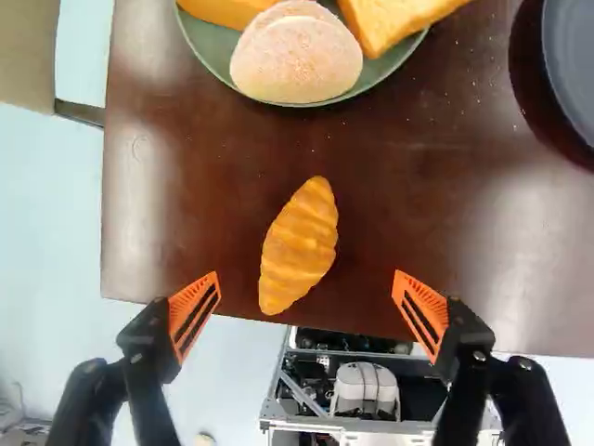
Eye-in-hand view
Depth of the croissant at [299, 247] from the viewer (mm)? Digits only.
196
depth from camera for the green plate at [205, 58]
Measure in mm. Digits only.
214
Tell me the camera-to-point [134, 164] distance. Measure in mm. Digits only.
247
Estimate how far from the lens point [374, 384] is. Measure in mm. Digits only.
595
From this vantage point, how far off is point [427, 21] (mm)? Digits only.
186
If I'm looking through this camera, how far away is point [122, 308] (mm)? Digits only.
1089
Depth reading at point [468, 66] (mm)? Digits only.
214
